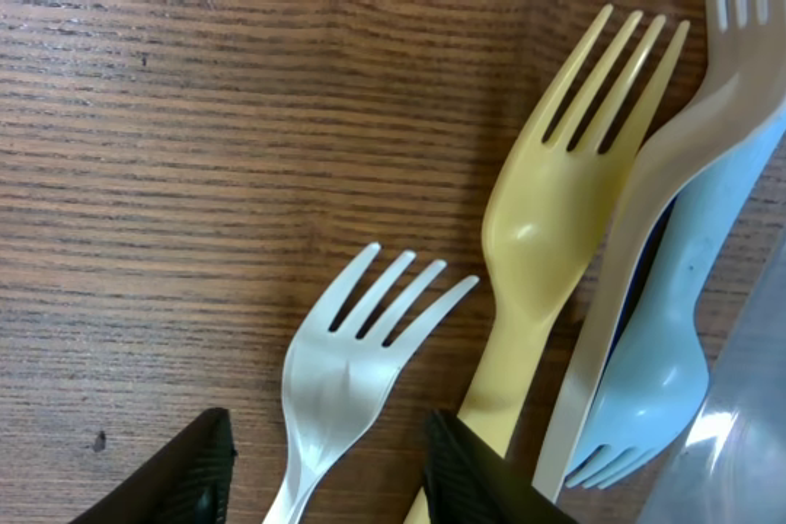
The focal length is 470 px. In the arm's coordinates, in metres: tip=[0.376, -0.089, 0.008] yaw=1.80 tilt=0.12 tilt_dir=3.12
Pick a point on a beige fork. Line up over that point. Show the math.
Beige fork: pixel (681, 159)
Spot straight below the gripper: (326, 385)
Gap right in the picture ≈ 0.067 m
Gap up in the picture ≈ 0.053 m
Picture right, in the arm's axes = (cos(yaw), sin(yaw)) = (cos(1.80), sin(1.80)) = (-0.227, 0.974)
Picture up, in the arm's axes = (-sin(yaw), cos(yaw)) = (-0.974, -0.227)
Move = gap right × picture right + gap up × picture up = 0.067 × (-0.227, 0.974) + 0.053 × (-0.974, -0.227) = (-0.067, 0.053) m
New position = tip + move = (0.376, -0.089) + (-0.067, 0.053) = (0.309, -0.036) m
Length of the move = √((-0.067)² + 0.053²) = 0.085 m
Lined up before moving (within 0.02 m)? 0.085 ≥ 0.02, so no
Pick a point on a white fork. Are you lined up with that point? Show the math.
White fork: pixel (354, 364)
Spot straight below the gripper: (326, 385)
Gap right in the picture ≈ 0.006 m
Gap up in the picture ≈ 0.005 m
Picture right, in the arm's axes = (cos(yaw), sin(yaw)) = (cos(1.80), sin(1.80)) = (-0.227, 0.974)
Picture up, in the arm's axes = (-sin(yaw), cos(yaw)) = (-0.974, -0.227)
Move = gap right × picture right + gap up × picture up = 0.006 × (-0.227, 0.974) + 0.005 × (-0.974, -0.227) = (-0.006, 0.005) m
New position = tip + move = (0.376, -0.089) + (-0.006, 0.005) = (0.370, -0.084) m
Length of the move = √((-0.006)² + 0.005²) = 0.008 m
Lined up (within 0.02 m)? 0.008 < 0.02, so yes
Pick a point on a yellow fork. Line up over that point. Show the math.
Yellow fork: pixel (550, 233)
Spot straight below the gripper: (326, 385)
Gap right in the picture ≈ 0.046 m
Gap up in the picture ≈ 0.038 m
Picture right, in the arm's axes = (cos(yaw), sin(yaw)) = (cos(1.80), sin(1.80)) = (-0.227, 0.974)
Picture up, in the arm's axes = (-sin(yaw), cos(yaw)) = (-0.974, -0.227)
Move = gap right × picture right + gap up × picture up = 0.046 × (-0.227, 0.974) + 0.038 × (-0.974, -0.227) = (-0.047, 0.036) m
New position = tip + move = (0.376, -0.089) + (-0.047, 0.036) = (0.329, -0.053) m
Length of the move = √((-0.047)² + 0.036²) = 0.059 m
Lined up before moving (within 0.02 m)? 0.059 ≥ 0.02, so no
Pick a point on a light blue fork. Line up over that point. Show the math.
Light blue fork: pixel (661, 387)
Spot straight below the gripper: (326, 385)
Gap right in the picture ≈ 0.078 m
Gap up in the picture ≈ 0.001 m
Picture right, in the arm's axes = (cos(yaw), sin(yaw)) = (cos(1.80), sin(1.80)) = (-0.227, 0.974)
Picture up, in the arm's axes = (-sin(yaw), cos(yaw)) = (-0.974, -0.227)
Move = gap right × picture right + gap up × picture up = 0.078 × (-0.227, 0.974) + 0.001 × (-0.974, -0.227) = (-0.019, 0.076) m
New position = tip + move = (0.376, -0.089) + (-0.019, 0.076) = (0.357, -0.013) m
Length of the move = √((-0.019)² + 0.076²) = 0.078 m
Lined up before moving (within 0.02 m)? 0.078 ≥ 0.02, so no
